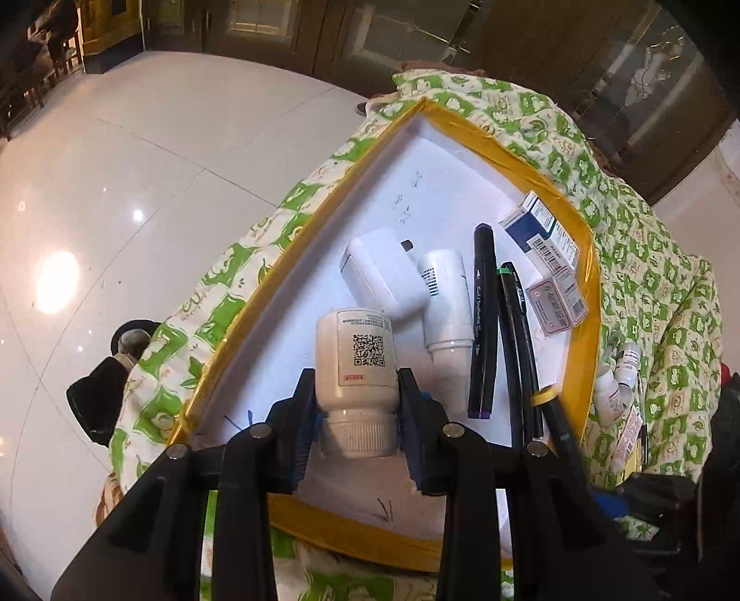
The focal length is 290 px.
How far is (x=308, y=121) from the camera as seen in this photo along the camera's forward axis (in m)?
0.915

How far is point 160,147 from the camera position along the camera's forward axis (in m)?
0.729

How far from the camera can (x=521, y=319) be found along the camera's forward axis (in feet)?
0.594

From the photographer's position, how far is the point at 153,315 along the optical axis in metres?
0.545

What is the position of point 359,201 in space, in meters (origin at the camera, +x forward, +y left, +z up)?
(0.188, -0.003, 0.070)

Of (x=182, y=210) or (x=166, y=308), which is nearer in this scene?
(x=166, y=308)

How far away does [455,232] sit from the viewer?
20.5cm

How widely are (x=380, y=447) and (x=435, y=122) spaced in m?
0.260

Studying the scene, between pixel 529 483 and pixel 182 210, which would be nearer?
pixel 529 483

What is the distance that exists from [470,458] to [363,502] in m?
0.102

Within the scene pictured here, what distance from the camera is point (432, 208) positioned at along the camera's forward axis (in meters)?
0.206

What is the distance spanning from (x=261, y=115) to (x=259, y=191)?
43.9 cm

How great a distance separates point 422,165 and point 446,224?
62mm

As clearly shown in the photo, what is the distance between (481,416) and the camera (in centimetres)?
15.6

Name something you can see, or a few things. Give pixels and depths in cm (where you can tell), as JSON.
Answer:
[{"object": "white tray", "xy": [352, 194]}, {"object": "white charger", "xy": [382, 273], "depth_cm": 13.7}, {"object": "white pill bottle", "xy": [356, 356], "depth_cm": 9.9}, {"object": "glossy white floor", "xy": [116, 208]}]

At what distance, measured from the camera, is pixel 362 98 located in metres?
1.057

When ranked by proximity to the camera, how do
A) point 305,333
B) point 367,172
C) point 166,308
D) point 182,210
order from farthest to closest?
point 182,210
point 166,308
point 367,172
point 305,333

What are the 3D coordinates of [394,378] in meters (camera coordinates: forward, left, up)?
(0.102, -0.014, -0.028)
